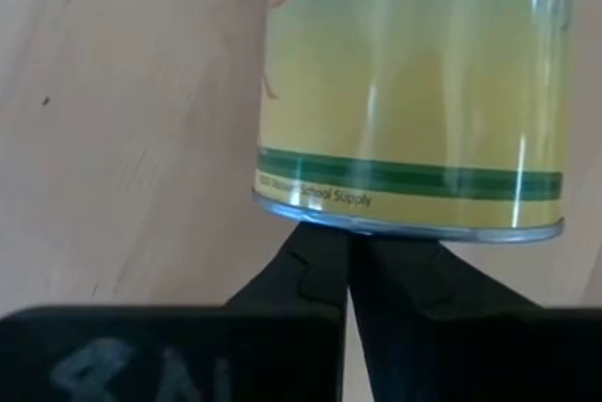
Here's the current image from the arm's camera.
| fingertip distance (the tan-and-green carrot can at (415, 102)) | 3.9 centimeters |
